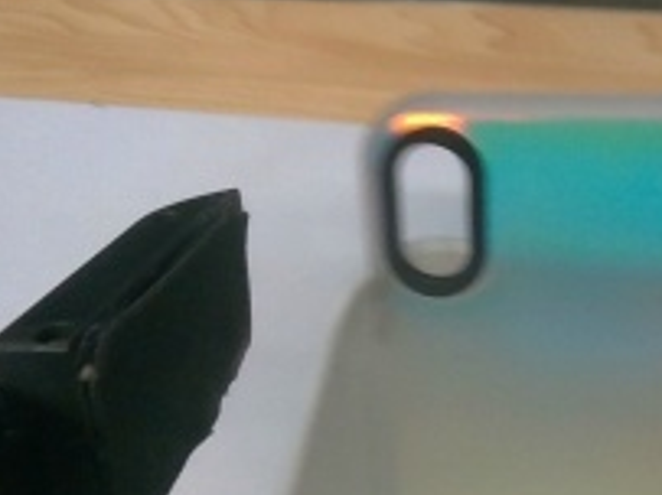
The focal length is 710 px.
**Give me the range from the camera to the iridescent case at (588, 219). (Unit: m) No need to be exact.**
0.12 meters.

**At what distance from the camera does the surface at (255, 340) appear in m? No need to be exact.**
0.25 meters.

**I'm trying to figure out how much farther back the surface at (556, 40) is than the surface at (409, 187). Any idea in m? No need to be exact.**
0.04 meters.

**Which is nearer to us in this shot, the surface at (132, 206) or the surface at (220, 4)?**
The surface at (132, 206).

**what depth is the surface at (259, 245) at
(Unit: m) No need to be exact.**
0.28 meters.

